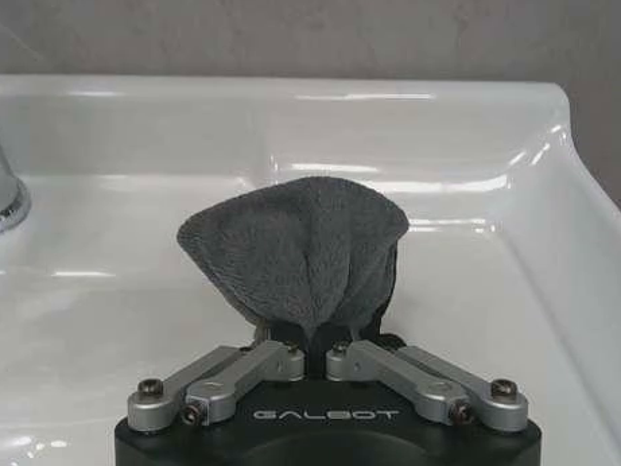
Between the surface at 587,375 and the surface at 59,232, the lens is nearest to the surface at 587,375.
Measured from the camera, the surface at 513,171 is 0.369 m away.
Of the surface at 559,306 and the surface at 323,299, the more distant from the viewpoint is the surface at 559,306.
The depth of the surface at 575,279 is 0.311 m.
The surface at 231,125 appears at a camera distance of 0.350 m.
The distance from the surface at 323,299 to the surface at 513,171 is 0.243 m.
